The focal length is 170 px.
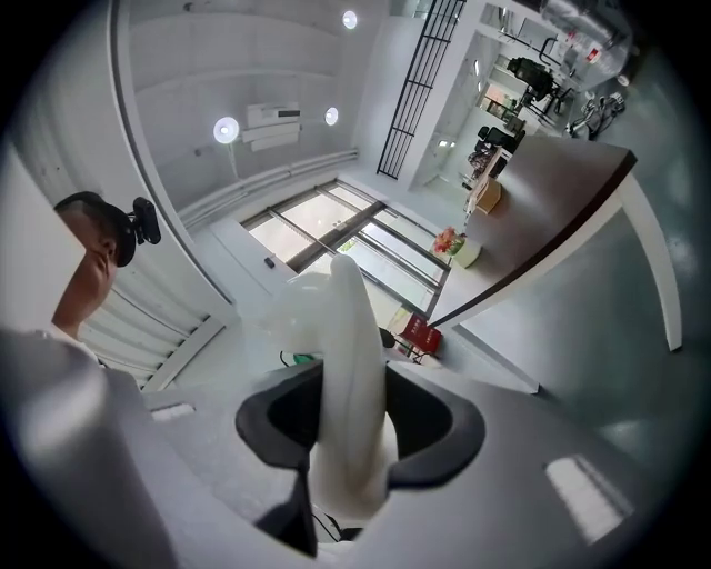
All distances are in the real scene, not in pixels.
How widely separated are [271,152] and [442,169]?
297.37 inches

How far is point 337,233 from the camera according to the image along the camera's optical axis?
11.301 feet

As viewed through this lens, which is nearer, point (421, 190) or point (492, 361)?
point (492, 361)

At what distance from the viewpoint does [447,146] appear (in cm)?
506.0

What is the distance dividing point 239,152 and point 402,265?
4.294 m

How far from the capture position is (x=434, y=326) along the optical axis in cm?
64.7

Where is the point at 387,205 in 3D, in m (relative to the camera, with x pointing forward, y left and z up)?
(4.465, -0.775, 2.137)

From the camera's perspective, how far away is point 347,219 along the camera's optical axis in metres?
3.815

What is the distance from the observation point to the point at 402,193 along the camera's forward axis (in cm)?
461.9

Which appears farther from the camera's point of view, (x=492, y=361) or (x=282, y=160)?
(x=282, y=160)

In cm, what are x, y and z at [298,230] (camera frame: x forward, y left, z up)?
(333.0, 127.8, 105.7)

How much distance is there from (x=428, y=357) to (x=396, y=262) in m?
1.982

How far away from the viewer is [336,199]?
168.18 inches

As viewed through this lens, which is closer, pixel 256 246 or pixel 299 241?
pixel 256 246

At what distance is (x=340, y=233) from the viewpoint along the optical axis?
11.361 ft

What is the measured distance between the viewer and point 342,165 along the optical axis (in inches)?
191.77

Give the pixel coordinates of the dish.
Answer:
[353,367]

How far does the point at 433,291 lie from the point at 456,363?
178.4cm
